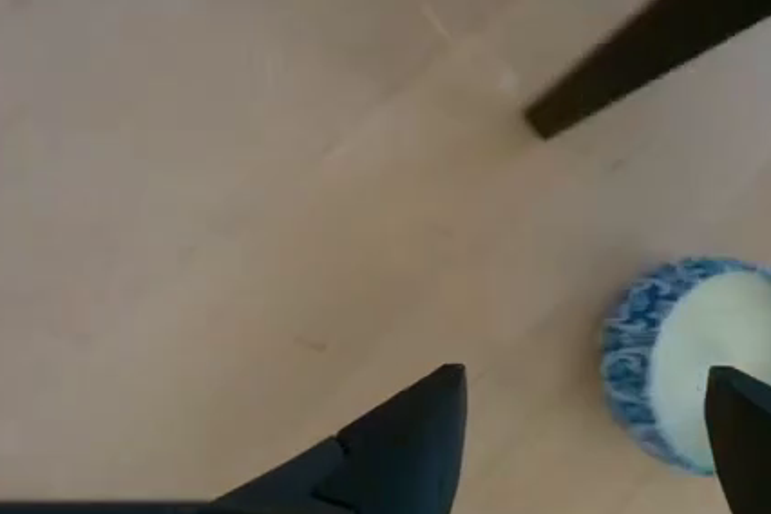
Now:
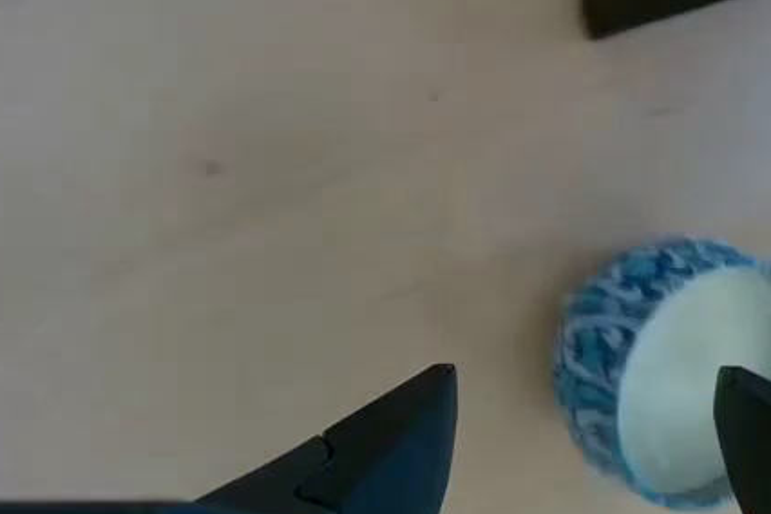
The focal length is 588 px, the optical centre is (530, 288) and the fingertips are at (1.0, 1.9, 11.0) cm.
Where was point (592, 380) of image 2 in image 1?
[631, 401]
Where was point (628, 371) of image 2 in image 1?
[654, 385]
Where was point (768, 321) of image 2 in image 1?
[761, 307]
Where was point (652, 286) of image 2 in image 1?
[650, 316]
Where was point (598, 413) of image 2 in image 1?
[645, 423]
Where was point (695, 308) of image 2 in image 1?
[691, 321]
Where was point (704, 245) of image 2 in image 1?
[684, 266]
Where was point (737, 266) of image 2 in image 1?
[713, 277]
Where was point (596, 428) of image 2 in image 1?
[647, 434]
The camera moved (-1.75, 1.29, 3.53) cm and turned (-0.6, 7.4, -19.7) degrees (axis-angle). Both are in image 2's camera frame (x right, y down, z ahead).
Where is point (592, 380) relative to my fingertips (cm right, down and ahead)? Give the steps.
In image 1: (631, 401)
Lens distortion: small
Without the rotation = (631, 401) rotated by (0.6, -7.4, 19.7) degrees = (513, 408)
Shift in x = 513 - 592 = -79 px
Pixels from centre = 513 - 530 = -17 px
Depth = (focal length * move right - pixels from centre * move ahead) / shift = (588 * (-1.75) - (-17) * 3.53) / (-79) = (-1029 - (-60.01)) / (-79) = -968.99 / (-79) = 12.3 cm
Right of the camera = (x - centre x) * depth / focal length = (592 - 530) * 12.3 / 588 = 1.3 cm
Down from the camera = (y - centre y) * depth / focal length = (380 - 288) * 12.3 / 588 = 1.9 cm
From the fingertips = (right, down, depth) - fingertips = (1.3, 1.9, 12.3) - (1.0, 1.9, 11.0) = (0.3, 0.0, 1.3) cm
Between the fingers? maybe
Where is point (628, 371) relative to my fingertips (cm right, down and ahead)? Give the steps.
In image 1: (654, 385)
Lens distortion: small
Without the rotation = (654, 385) rotated by (0.6, -7.4, 19.7) degrees = (540, 400)
Shift in x = 540 - 628 = -88 px
Pixels from centre = 540 - 530 = 10 px
Depth = (focal length * move right - pixels from centre * move ahead) / shift = (588 * (-1.75) - 10 * 3.53) / (-88) = (-1029 - 35.3) / (-88) = -1064.3 / (-88) = 12.1 cm
Right of the camera = (x - centre x) * depth / focal length = (628 - 530) * 12.1 / 588 = 2.0 cm
Down from the camera = (y - centre y) * depth / focal length = (371 - 288) * 12.1 / 588 = 1.7 cm
From the fingertips = (right, down, depth) - fingertips = (2.0, 1.7, 12.1) - (1.0, 1.9, 11.0) = (1.0, -0.2, 1.1) cm
Between the fingers? maybe
